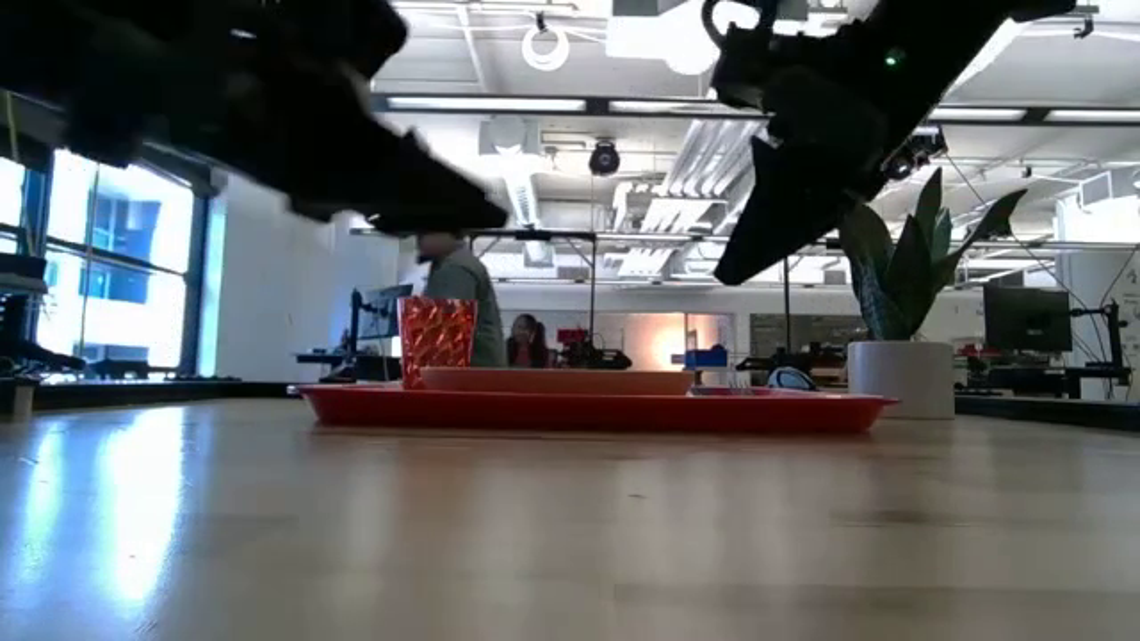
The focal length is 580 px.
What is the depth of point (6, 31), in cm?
28.0
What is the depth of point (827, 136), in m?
0.242
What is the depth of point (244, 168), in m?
0.271
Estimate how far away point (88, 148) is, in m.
0.287
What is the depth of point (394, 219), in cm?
30.6
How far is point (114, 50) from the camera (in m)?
0.268
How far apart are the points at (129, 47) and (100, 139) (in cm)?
5.4
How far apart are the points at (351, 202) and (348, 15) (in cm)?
9.2
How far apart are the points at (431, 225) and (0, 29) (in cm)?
22.5
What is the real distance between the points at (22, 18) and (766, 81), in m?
0.349
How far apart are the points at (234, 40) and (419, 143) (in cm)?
12.2
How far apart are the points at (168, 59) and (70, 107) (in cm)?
14.3
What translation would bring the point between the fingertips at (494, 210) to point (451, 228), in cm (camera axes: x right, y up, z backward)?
-2.5, -0.5, -2.4
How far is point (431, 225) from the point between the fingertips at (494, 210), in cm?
4.5
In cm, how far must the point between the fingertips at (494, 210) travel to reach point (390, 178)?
5.0
